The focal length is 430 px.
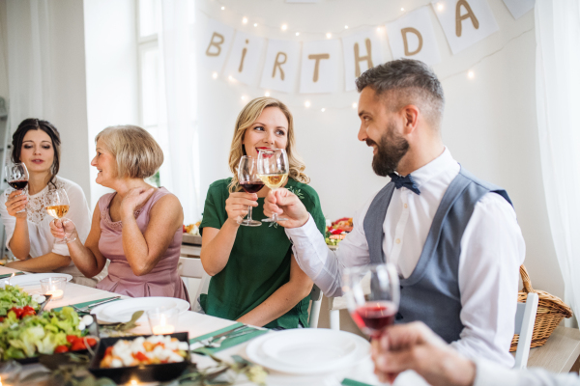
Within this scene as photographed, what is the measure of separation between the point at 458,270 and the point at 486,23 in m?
2.15

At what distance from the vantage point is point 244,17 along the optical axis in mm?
3809

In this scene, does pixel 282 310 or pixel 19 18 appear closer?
pixel 282 310

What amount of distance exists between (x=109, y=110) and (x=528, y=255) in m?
4.07

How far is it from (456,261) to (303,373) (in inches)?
21.3

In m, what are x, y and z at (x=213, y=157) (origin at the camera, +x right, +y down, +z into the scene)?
(-0.74, -0.34, 4.14)

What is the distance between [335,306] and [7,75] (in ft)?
16.6

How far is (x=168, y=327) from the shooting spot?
3.35ft

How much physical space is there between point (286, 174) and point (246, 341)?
563 millimetres

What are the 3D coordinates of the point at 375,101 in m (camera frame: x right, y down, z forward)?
(0.25, -0.27, 1.28)

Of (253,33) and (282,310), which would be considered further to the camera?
(253,33)

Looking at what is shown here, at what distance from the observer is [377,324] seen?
0.65m

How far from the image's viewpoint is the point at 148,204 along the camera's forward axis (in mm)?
1979

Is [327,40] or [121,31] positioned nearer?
[327,40]

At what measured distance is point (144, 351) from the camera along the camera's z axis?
2.62ft

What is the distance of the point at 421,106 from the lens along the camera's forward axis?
1.26m

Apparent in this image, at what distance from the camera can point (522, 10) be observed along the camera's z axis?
2.50 m

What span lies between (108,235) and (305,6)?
251 centimetres

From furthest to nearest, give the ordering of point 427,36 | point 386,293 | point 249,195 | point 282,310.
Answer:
point 427,36
point 282,310
point 249,195
point 386,293

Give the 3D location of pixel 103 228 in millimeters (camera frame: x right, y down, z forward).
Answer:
(-882, 167, 2047)

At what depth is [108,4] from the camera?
4.52 m

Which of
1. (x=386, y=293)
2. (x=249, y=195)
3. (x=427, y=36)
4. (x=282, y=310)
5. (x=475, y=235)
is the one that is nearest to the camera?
(x=386, y=293)

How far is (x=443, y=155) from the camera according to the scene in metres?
1.27
